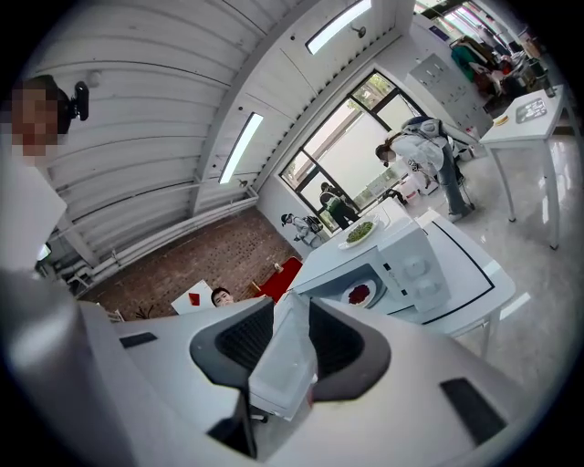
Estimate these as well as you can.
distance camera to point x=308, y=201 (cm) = 372.2
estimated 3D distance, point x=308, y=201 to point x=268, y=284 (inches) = 93.4
